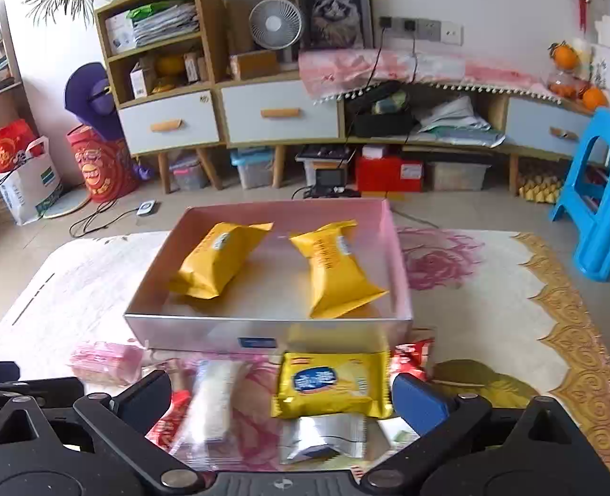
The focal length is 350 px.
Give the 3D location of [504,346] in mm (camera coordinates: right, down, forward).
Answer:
(190, 87, 283)

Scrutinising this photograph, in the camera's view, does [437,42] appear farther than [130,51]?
Yes

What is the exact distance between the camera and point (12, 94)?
1.269 metres

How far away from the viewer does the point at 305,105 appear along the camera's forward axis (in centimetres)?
105.4

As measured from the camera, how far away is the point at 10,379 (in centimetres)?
18.7

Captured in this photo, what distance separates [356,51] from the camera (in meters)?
1.028

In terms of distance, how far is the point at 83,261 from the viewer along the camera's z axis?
452 millimetres

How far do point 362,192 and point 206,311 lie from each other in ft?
3.011

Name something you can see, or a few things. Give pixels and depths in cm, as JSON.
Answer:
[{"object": "white pack", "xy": [215, 404], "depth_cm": 22.3}, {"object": "pink bar", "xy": [108, 360], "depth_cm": 27.5}, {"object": "yellow biscuit pack", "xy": [330, 385], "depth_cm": 24.6}, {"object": "pink box", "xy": [269, 330], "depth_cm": 27.8}, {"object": "floral cloth", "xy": [487, 315], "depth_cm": 31.6}, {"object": "silver pack", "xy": [324, 436], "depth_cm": 21.6}]

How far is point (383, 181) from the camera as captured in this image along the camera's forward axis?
46.20 inches

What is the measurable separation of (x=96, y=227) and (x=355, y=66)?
1103 mm

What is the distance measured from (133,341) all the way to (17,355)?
0.178 m

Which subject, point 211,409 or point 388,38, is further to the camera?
point 388,38

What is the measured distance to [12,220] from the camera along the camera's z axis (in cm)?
143.3

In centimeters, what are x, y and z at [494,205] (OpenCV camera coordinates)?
(67.1, -16.5, 111.3)

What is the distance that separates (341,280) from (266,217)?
0.162m

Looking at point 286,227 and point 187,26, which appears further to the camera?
point 187,26

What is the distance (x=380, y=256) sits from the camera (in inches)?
15.78
